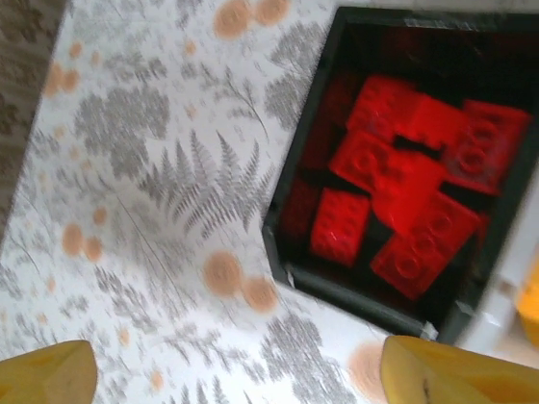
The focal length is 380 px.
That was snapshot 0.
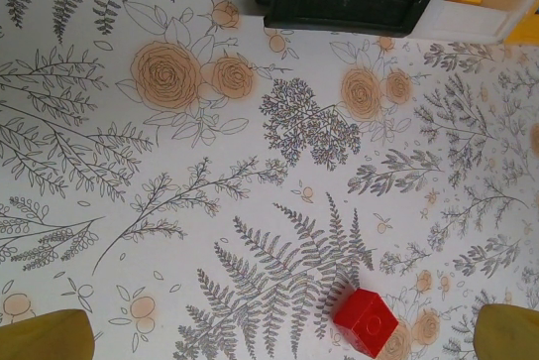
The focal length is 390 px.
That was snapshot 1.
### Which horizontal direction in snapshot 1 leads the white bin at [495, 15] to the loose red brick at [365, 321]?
Left

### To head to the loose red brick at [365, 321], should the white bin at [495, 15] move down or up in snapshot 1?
Down

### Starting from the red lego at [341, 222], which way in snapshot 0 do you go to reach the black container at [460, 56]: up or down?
Up

